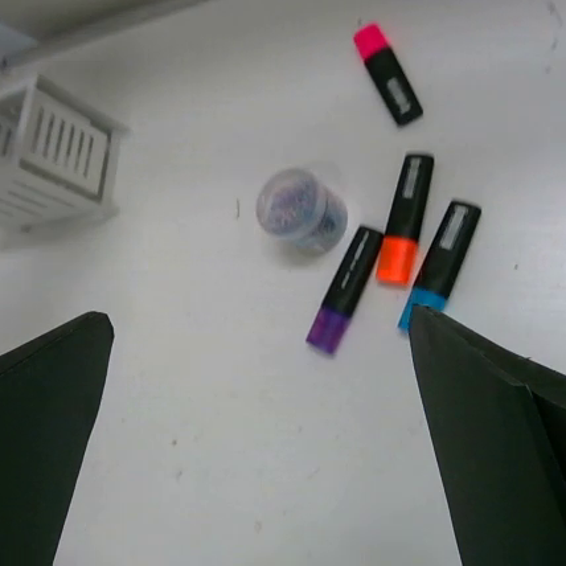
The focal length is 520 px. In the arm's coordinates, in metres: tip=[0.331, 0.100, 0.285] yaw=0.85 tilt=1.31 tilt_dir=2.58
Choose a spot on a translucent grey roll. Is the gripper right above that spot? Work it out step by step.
Translucent grey roll: pixel (302, 209)
Where the gripper would land: (465, 402)
Gap right in the image ≈ -0.092 m
Gap up in the image ≈ 0.148 m
Image right, in the arm's axes = (cos(yaw), sin(yaw)) = (cos(0.85), sin(0.85)) = (0.660, 0.751)
Image up, in the arm's axes = (-sin(yaw), cos(yaw)) = (-0.751, 0.660)
Move = gap right × image right + gap up × image up = -0.092 × (0.660, 0.751) + 0.148 × (-0.751, 0.660) = (-0.172, 0.029) m
Goal = tip + move = (0.331, 0.100) + (-0.172, 0.029) = (0.159, 0.129) m
Length of the move = √((-0.172)² + 0.029²) = 0.174 m
Lined up (within 0.02 m)? 0.174 ≥ 0.02, so no
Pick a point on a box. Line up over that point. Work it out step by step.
Box: pixel (25, 168)
Where the gripper would land: (465, 402)
Gap right in the image ≈ -0.347 m
Gap up in the image ≈ 0.228 m
Image right, in the arm's axes = (cos(yaw), sin(yaw)) = (cos(0.85), sin(0.85)) = (0.660, 0.751)
Image up, in the arm's axes = (-sin(yaw), cos(yaw)) = (-0.751, 0.660)
Move = gap right × image right + gap up × image up = -0.347 × (0.660, 0.751) + 0.228 × (-0.751, 0.660) = (-0.400, -0.110) m
Goal = tip + move = (0.331, 0.100) + (-0.400, -0.110) = (-0.069, -0.010) m
Length of the move = √((-0.400)² + (-0.110)²) = 0.415 m
Already lined up (within 0.02 m)? 0.415 ≥ 0.02, so no
